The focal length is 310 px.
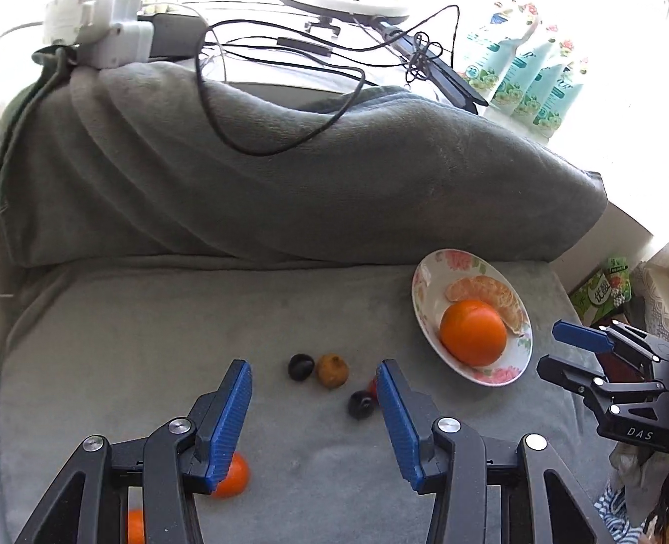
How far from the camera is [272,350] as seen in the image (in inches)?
10.39

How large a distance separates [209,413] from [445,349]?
25.8cm

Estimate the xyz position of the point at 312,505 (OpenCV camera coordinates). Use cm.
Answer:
(-1.4, 18.2, 18.9)

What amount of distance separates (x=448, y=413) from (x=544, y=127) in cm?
54.2

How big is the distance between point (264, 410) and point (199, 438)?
0.18 meters

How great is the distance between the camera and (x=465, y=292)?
0.35 m

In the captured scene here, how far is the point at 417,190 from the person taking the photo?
25.7 cm

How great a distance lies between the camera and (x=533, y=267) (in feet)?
1.51

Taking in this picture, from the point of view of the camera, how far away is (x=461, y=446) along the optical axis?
0.07 m

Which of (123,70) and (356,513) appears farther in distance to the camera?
(356,513)

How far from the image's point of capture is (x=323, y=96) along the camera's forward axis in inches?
7.92

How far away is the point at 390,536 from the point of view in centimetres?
18.1

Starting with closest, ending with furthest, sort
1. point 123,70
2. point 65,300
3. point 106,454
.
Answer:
point 106,454 → point 123,70 → point 65,300

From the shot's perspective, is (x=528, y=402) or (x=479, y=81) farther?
(x=479, y=81)

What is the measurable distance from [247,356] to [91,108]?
0.790 ft

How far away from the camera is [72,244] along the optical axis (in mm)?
208

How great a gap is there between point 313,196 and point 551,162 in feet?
0.98

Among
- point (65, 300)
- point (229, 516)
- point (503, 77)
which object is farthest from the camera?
point (503, 77)

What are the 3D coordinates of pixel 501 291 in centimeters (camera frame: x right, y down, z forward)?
(20.5, 2.1, 33.5)

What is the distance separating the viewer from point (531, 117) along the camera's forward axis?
420 mm

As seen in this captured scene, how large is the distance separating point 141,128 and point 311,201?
0.14 metres

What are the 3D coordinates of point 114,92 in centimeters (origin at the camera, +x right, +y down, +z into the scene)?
(-14.6, -12.6, 14.1)

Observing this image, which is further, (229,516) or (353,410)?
(353,410)
